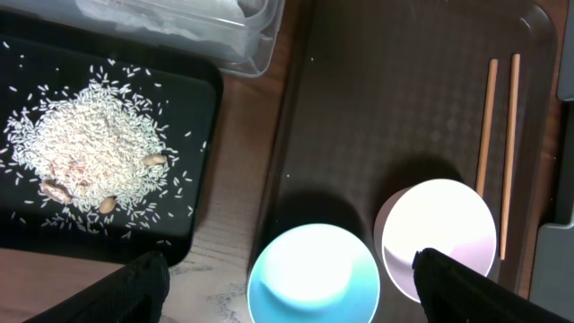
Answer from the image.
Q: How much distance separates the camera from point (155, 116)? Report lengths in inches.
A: approx. 11.2 in
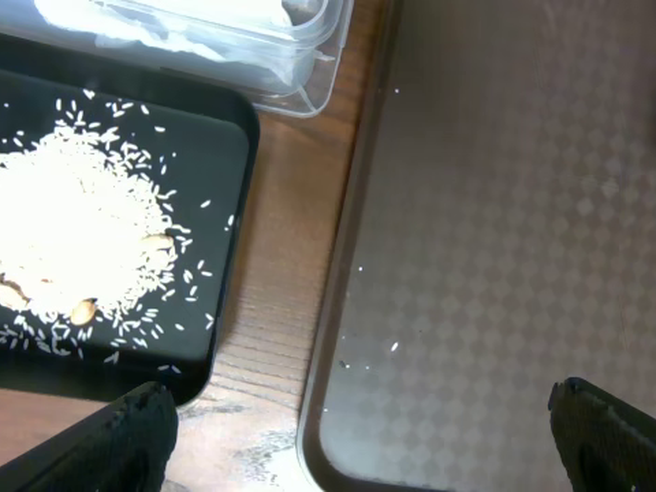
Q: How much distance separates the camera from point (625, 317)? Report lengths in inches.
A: approx. 12.4 in
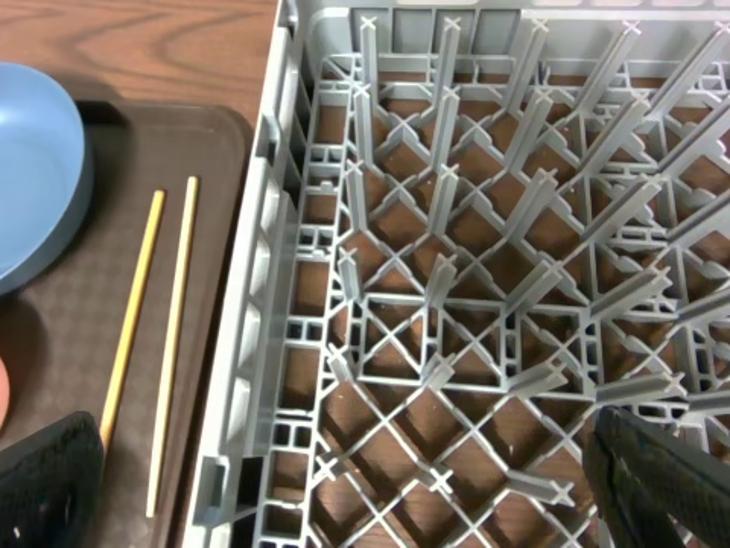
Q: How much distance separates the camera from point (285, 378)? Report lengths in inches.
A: approx. 12.9 in
